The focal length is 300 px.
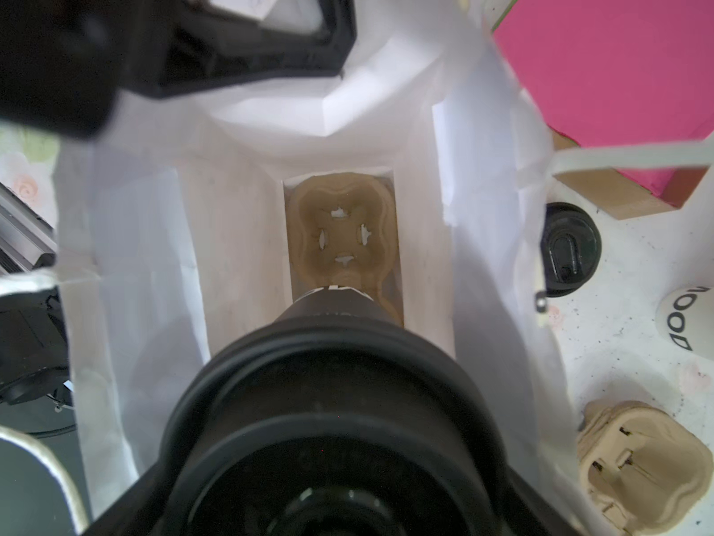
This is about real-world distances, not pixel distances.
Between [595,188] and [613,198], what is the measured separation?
0.019 m

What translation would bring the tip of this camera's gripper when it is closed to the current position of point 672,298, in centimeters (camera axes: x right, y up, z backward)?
(33.3, 2.5, -24.9)

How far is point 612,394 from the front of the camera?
1.175ft

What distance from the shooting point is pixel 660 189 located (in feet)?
1.014

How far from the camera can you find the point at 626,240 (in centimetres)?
35.0

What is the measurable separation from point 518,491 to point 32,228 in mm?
481

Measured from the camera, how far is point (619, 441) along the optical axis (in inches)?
13.22

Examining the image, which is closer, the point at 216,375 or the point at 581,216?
the point at 216,375

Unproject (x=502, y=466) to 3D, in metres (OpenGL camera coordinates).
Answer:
(0.035, -0.045, -0.074)

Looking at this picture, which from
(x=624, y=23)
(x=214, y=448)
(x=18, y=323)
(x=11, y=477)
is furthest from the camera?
(x=11, y=477)

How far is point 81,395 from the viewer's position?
90 mm

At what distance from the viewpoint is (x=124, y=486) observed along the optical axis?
96 mm

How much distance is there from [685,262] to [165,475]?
0.491 meters

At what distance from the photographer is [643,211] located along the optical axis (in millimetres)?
321

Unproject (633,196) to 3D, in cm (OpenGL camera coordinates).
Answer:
(25.7, 6.2, -30.9)

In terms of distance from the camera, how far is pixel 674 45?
0.300 meters

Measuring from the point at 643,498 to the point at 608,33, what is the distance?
40.6cm

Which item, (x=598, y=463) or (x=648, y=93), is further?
(x=598, y=463)

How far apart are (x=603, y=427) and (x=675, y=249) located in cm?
19.4

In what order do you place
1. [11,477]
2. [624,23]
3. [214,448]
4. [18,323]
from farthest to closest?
[11,477], [624,23], [18,323], [214,448]

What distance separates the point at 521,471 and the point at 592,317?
0.321m

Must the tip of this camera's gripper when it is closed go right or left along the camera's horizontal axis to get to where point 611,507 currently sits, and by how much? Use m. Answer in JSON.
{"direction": "right", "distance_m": 0.252}

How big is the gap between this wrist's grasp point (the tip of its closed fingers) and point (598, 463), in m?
0.388

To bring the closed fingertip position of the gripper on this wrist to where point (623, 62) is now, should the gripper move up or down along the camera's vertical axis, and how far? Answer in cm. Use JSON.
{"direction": "up", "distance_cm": 22.5}

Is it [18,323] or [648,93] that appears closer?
[18,323]

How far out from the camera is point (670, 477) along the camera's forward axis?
1.005 ft

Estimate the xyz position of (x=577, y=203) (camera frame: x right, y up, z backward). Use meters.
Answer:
(0.232, 0.063, -0.345)
